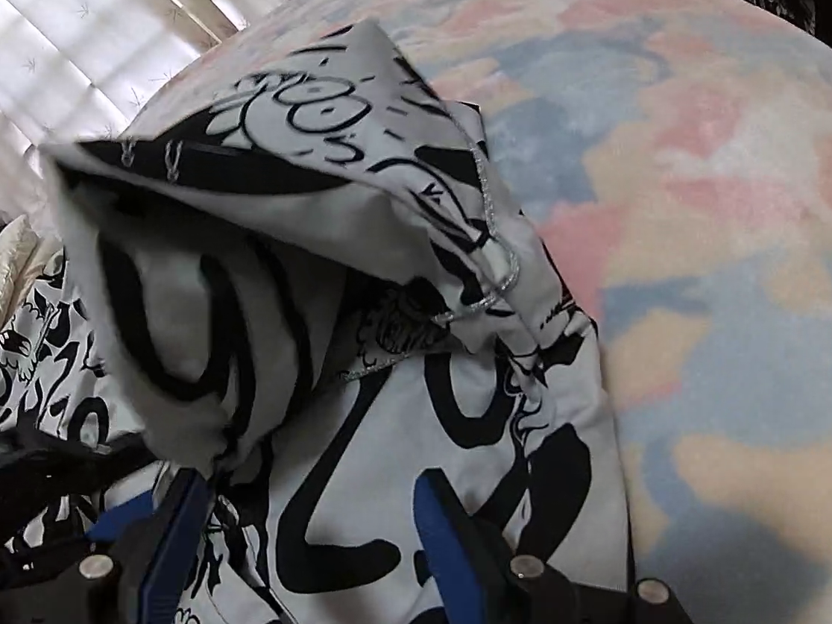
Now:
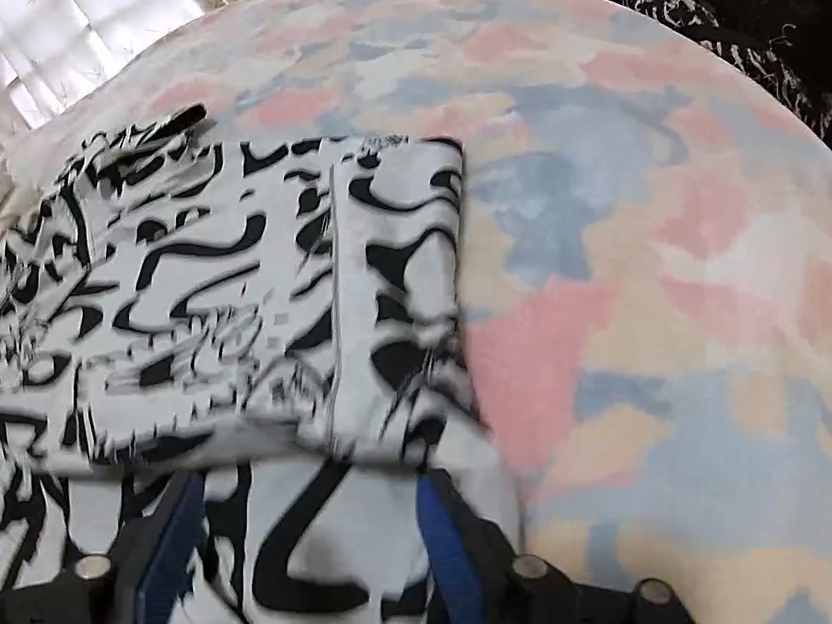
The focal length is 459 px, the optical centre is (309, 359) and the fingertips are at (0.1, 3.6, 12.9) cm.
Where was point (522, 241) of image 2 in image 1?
[522, 182]
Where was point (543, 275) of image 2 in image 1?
[548, 207]
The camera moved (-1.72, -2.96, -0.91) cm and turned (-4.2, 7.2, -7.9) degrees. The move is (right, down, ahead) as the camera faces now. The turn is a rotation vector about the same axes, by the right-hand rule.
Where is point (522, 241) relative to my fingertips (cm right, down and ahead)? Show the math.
Same point in image 1: (522, 182)
Lens distortion: too large to triangulate
Depth by eye ≈ 22.1 cm
Right of the camera ≈ 11.5 cm
Down from the camera ≈ -6.4 cm
From the fingertips = (right, down, depth) - fingertips = (11.5, -6.4, 22.1) - (0.1, 3.6, 12.9) = (11.4, -10.0, 9.2) cm
Between the fingers? no
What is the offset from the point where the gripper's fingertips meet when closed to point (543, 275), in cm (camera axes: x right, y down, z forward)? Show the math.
Same point in image 1: (548, 207)
Lens distortion: too large to triangulate
Depth by eye ≈ 20.4 cm
Right of the camera ≈ 11.6 cm
Down from the camera ≈ -4.2 cm
From the fingertips = (right, down, depth) - fingertips = (11.6, -4.2, 20.4) - (0.1, 3.6, 12.9) = (11.5, -7.8, 7.5) cm
Between the fingers? no
